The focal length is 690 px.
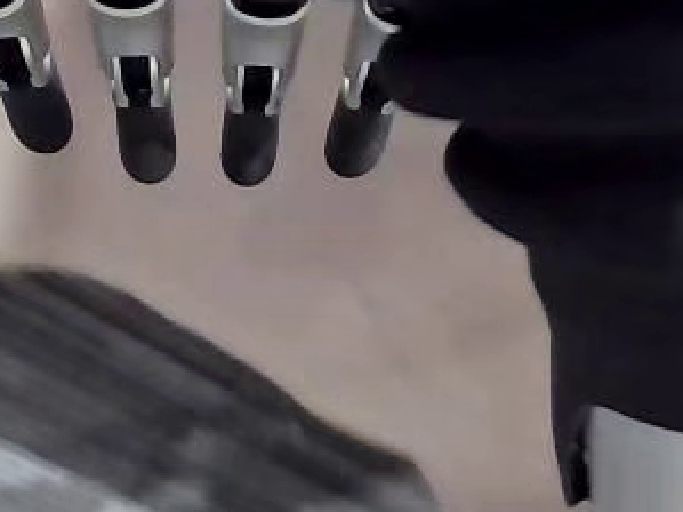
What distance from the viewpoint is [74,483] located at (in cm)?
47.6

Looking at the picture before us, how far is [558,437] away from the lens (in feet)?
0.277

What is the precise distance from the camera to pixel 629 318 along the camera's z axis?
64 millimetres

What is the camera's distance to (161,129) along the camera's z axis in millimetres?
176

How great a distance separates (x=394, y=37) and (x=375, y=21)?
61 millimetres

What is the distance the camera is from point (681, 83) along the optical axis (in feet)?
0.165

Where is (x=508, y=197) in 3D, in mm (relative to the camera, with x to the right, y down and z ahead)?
(16, -6, 67)

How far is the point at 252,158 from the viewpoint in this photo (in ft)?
0.627

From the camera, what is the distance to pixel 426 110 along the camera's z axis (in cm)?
6.8

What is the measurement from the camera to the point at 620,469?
0.246 ft

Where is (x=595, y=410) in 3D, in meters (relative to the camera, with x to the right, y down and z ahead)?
(0.026, 0.016, 0.074)

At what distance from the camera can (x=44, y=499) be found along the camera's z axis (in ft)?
1.520

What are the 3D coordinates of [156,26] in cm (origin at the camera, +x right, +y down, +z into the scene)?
(-4.0, -4.9, 14.6)
